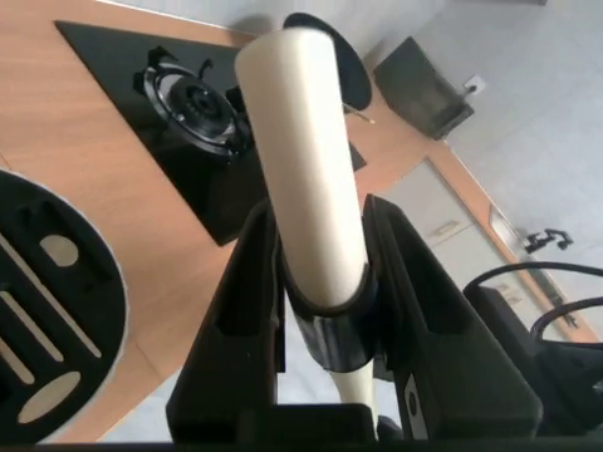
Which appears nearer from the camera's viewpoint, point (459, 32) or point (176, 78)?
point (176, 78)

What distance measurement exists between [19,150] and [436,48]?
1.78 m

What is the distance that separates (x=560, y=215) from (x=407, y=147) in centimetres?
85.0

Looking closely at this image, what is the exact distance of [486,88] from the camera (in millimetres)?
1783

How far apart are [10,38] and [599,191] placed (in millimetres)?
2032

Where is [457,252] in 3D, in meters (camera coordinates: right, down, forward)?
(0.616, 0.106, 1.621)

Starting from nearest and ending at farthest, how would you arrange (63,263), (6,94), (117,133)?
(63,263) < (6,94) < (117,133)

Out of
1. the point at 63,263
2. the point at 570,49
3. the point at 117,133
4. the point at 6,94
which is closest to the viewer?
the point at 63,263

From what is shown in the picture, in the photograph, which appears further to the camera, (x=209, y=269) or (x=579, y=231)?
(x=579, y=231)

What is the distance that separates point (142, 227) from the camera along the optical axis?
1.695 feet

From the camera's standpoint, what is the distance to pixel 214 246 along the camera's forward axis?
59.6cm

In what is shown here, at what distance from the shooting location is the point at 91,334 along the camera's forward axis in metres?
0.20

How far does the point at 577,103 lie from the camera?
65.58 inches

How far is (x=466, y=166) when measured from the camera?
1.91 metres

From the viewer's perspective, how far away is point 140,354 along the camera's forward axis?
420 millimetres

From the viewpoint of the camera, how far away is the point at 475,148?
1.88 metres

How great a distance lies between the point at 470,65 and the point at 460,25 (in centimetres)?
17.0

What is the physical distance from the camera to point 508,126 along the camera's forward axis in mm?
1796

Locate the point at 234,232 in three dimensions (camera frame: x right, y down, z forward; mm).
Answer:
(-106, 11, 642)

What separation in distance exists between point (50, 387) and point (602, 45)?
203.3 centimetres

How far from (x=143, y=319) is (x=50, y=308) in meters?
0.26

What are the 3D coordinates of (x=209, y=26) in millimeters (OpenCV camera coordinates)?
(-213, -459, 940)

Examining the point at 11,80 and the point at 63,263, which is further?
the point at 11,80
